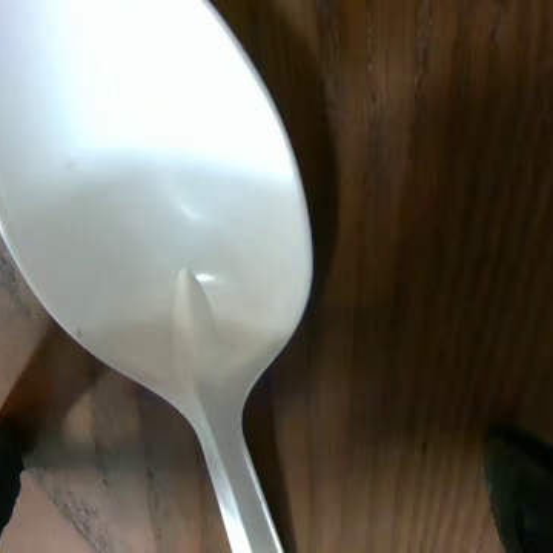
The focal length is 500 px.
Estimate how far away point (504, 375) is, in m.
0.09
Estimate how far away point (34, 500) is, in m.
0.10
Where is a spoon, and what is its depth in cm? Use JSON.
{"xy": [135, 155], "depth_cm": 6.5}
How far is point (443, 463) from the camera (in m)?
0.10
